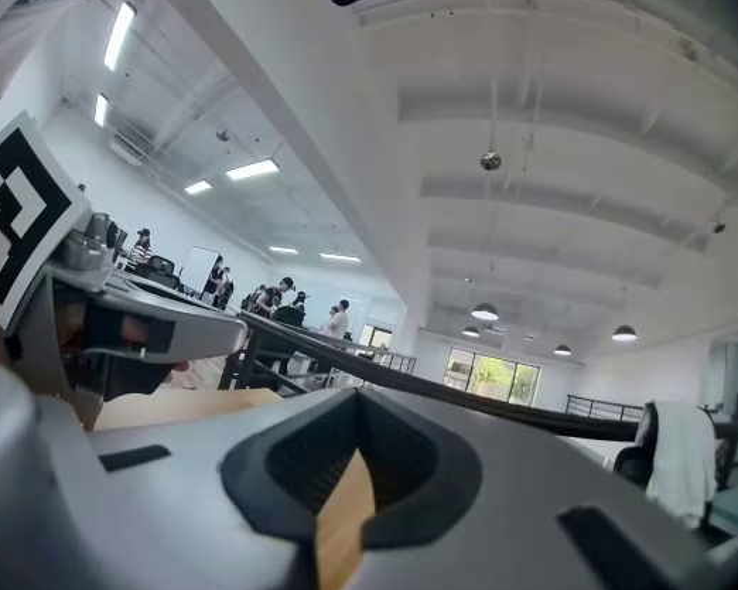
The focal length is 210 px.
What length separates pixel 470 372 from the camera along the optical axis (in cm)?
570.3

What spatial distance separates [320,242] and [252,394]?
565.5 centimetres

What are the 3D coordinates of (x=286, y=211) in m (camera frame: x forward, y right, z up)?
(5.213, -2.198, 2.231)

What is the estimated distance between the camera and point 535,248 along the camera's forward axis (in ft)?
11.969

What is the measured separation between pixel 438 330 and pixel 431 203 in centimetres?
403.5

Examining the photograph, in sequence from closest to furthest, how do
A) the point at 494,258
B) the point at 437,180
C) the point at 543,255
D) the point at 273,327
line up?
the point at 273,327, the point at 437,180, the point at 543,255, the point at 494,258

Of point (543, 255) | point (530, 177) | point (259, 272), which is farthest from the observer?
point (259, 272)

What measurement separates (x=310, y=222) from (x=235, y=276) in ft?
10.105

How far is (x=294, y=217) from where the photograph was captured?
17.710 ft

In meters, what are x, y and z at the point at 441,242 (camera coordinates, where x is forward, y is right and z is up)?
(4.411, 1.570, 1.110)

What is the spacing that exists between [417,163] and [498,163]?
5.116 ft

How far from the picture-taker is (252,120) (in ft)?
8.182

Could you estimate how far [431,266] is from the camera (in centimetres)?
553.6

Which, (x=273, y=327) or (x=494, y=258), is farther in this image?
(x=494, y=258)

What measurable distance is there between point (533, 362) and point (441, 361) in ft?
9.150

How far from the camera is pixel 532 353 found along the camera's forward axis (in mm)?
5410

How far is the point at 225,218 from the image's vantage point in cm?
514.3

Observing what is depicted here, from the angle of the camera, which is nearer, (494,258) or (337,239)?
(494,258)

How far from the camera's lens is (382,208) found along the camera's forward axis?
2306 mm

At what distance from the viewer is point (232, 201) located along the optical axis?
5.137 metres

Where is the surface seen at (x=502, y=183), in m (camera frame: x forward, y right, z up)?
(2.622, 1.960, 1.587)

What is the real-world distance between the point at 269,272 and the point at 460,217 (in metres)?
6.105

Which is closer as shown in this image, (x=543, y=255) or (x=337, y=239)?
(x=543, y=255)
